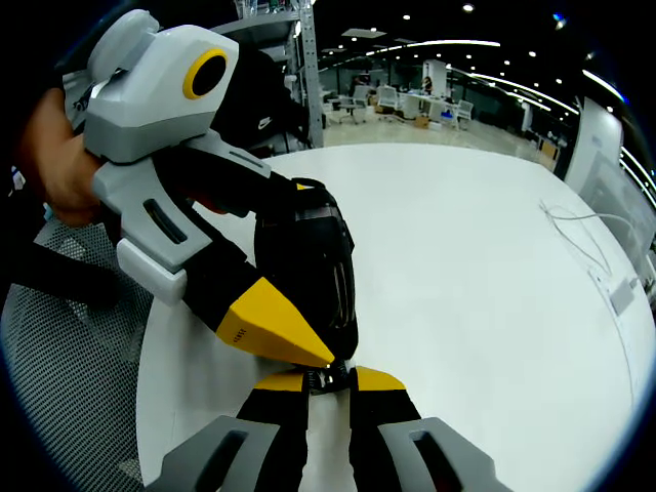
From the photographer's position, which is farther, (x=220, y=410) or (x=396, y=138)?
(x=396, y=138)

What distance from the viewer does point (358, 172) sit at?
305 mm

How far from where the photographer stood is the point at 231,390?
0.115 metres

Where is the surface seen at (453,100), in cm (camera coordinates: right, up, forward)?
(225.4, 293.4, 270.0)

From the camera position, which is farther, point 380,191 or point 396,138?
point 396,138

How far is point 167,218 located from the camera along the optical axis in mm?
68

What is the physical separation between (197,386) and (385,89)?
152.21 inches

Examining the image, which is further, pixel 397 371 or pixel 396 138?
pixel 396 138

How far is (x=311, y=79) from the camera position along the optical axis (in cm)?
60.0

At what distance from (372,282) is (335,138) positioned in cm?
271.4

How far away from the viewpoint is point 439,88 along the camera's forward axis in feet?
8.702

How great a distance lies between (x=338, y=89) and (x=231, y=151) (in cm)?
452.6

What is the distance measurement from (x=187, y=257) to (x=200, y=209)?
0.275 meters

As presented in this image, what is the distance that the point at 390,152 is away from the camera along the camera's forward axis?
37.7 cm

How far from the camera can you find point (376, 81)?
10.533ft

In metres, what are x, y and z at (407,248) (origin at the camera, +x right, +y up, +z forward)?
(0.071, 0.011, 0.192)

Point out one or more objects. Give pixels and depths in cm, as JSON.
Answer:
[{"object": "black tape measure", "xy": [309, 269], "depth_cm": 9.5}, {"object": "blade hook", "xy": [326, 376], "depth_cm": 11.3}]

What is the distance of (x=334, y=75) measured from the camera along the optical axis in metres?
3.098
